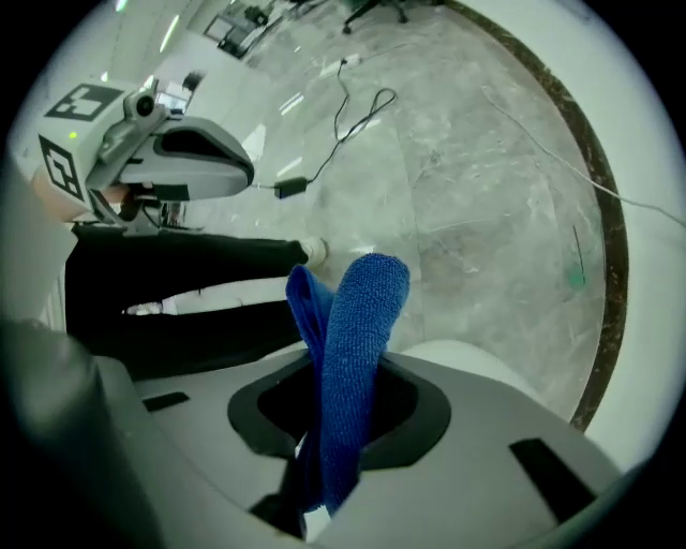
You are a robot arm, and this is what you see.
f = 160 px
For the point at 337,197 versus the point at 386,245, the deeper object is the point at 337,197.
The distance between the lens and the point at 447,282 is 0.390 metres.
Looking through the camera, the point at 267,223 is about 0.792 metres away.
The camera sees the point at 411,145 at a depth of 0.410 metres.
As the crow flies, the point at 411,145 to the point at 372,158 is 0.134 metres.
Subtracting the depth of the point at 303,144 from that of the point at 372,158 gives -0.167 metres.
